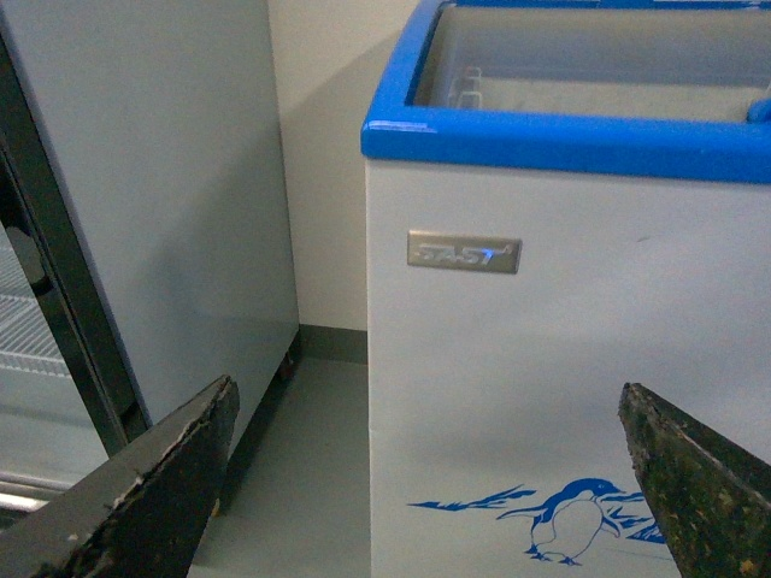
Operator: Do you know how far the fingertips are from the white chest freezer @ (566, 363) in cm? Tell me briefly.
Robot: Approximately 27.8cm.
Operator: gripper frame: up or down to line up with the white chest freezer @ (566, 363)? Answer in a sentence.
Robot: The gripper should go down.
